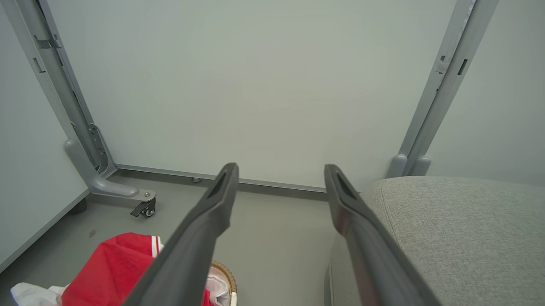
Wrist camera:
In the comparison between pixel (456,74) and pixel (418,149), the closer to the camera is pixel (456,74).
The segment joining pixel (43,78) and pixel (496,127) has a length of 115 centimetres.
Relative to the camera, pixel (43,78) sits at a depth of 50 centimetres.
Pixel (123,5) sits 49 centimetres from the camera.
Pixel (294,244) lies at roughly 62 centimetres from the camera.
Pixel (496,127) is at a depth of 53 centimetres.
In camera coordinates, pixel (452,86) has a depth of 50 centimetres.
